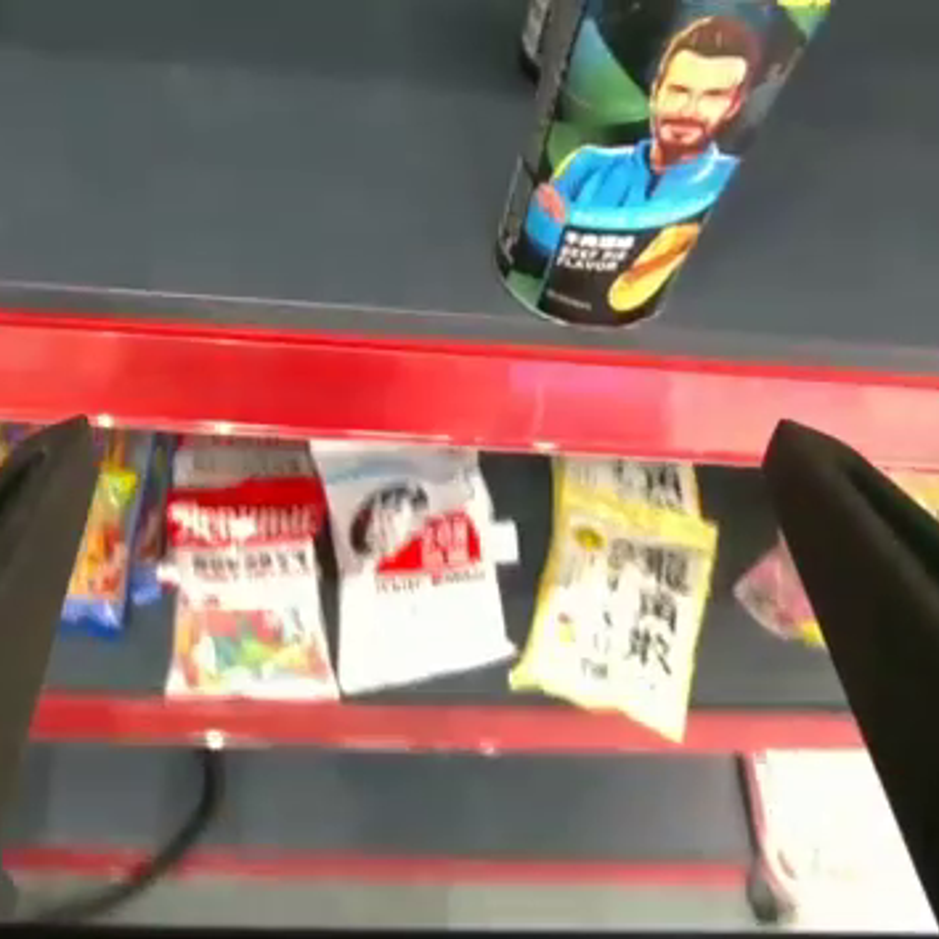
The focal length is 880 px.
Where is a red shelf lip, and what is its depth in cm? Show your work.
Pixel: (311, 359)
Edges: (360, 437), (365, 341)
Size in the image = √((365 − 360)² + (437 − 341)²) = 96 px
Physical size ≈ 3.6 cm
Depth = focal length × physical size / size in the image = 880 × 3.6 / 96 = 33.0 cm
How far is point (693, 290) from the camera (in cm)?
32.7
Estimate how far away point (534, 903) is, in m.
1.06
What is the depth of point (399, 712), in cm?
67.4
